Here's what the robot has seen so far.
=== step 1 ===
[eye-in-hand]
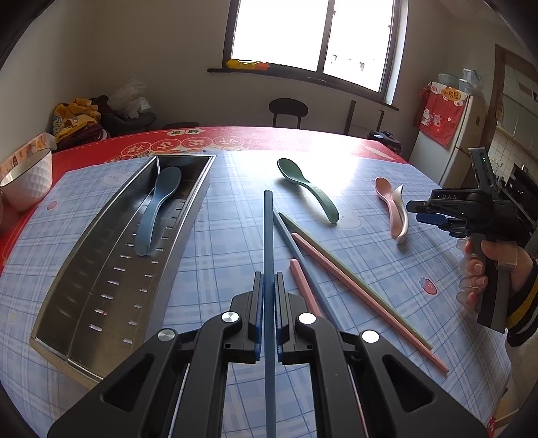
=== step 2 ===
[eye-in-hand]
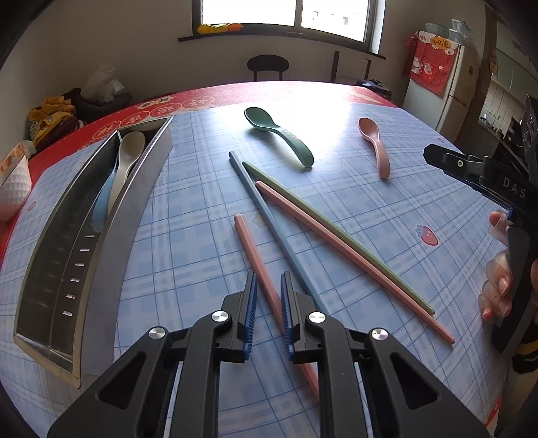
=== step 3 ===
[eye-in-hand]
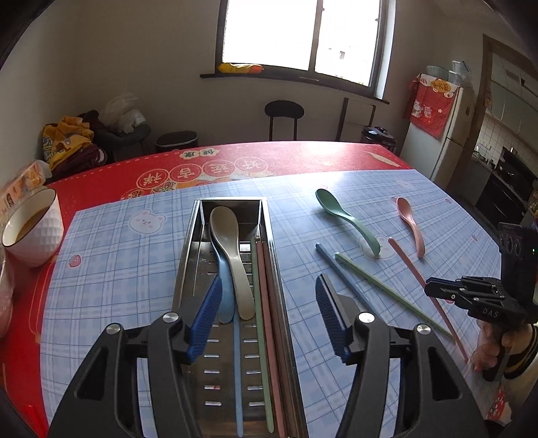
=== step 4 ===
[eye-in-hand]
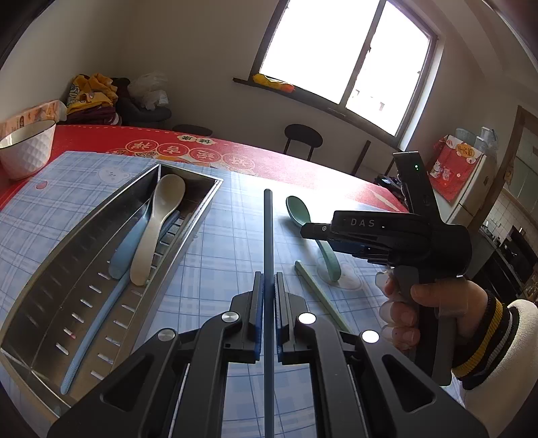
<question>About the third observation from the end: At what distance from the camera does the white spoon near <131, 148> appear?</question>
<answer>Roughly 8.1 in.</answer>
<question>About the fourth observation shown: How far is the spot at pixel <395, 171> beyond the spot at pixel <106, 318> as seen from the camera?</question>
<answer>Roughly 56.4 in.</answer>
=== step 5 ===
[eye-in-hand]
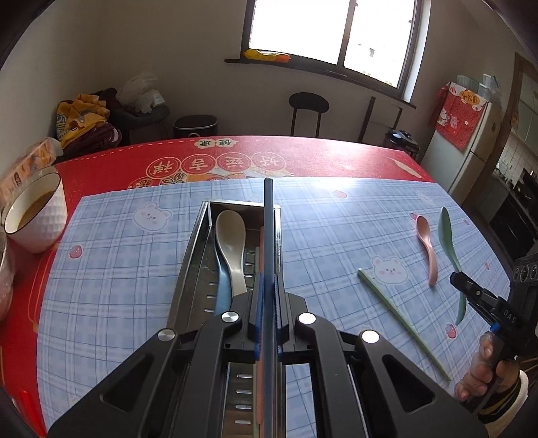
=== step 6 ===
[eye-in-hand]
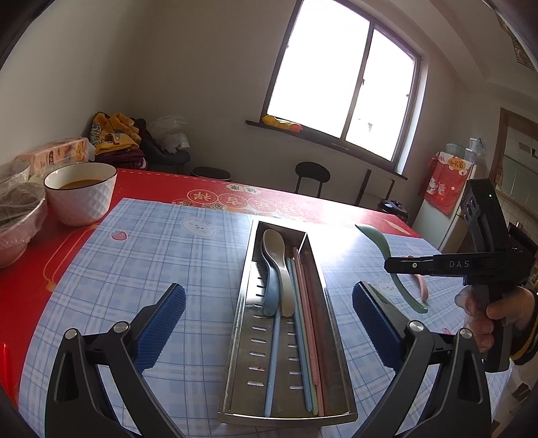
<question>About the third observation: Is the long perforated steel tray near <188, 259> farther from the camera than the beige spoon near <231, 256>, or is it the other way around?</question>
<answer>The beige spoon.</answer>
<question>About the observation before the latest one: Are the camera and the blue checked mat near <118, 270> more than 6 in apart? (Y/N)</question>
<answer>Y.</answer>
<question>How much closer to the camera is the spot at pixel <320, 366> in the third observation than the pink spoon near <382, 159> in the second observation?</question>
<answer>2.3 in.</answer>
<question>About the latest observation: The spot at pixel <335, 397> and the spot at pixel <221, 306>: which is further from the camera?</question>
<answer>The spot at pixel <221, 306>.</answer>
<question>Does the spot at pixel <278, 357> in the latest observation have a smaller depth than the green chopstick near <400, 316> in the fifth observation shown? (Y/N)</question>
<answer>Y.</answer>
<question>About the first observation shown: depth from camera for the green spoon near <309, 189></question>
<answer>Roughly 10.8 in.</answer>
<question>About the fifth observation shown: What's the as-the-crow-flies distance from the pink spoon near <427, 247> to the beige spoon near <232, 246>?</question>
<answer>Roughly 12.4 in.</answer>
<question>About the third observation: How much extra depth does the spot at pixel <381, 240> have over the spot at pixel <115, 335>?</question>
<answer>Roughly 9.4 in.</answer>
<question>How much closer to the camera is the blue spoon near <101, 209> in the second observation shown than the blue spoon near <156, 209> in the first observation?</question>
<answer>2.0 in.</answer>
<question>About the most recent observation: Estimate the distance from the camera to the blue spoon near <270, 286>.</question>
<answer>Roughly 9.1 in.</answer>
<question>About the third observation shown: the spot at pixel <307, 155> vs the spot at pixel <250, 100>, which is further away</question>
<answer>The spot at pixel <250, 100>.</answer>
